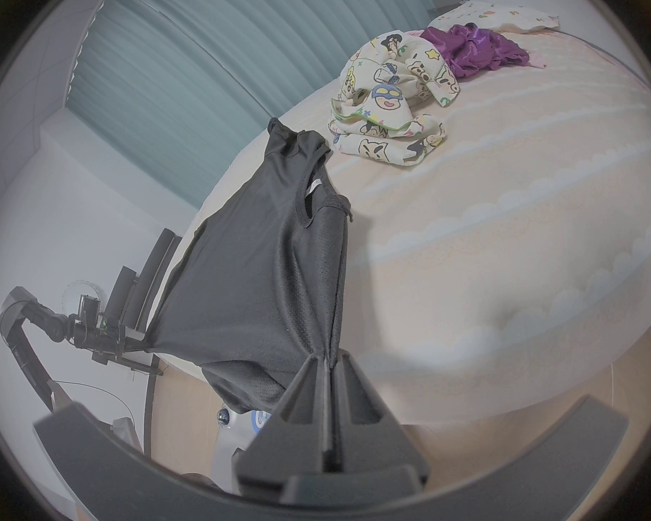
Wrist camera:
- Please report the distance between the lens and pixel (407, 153).
a: 231 millimeters b: 152 millimeters c: 350 millimeters
- b: 152 millimeters
- Estimate the distance that separates pixel (490, 190) and pixel (191, 131).
a: 2234 millimeters b: 1100 millimeters c: 1567 millimeters d: 3183 millimeters
- a: 2234 millimeters
- Give an estimate of the distance between pixel (255, 323) and pixel (407, 153).
a: 420 millimeters b: 849 millimeters c: 208 millimeters d: 1714 millimeters
- c: 208 millimeters
- Is pixel (255, 323) farther from the camera than pixel (191, 131), or is it the other way around?
a: pixel (255, 323) b: pixel (191, 131)
- b: pixel (191, 131)
- Does the camera see pixel (343, 125) from a shorter distance than pixel (298, 289)?
a: Yes b: No
- b: No
- What depth would a depth sensor at the camera report for pixel (348, 313)?
a: 268 millimeters b: 58 millimeters c: 125 millimeters d: 27 millimeters
- c: 125 millimeters
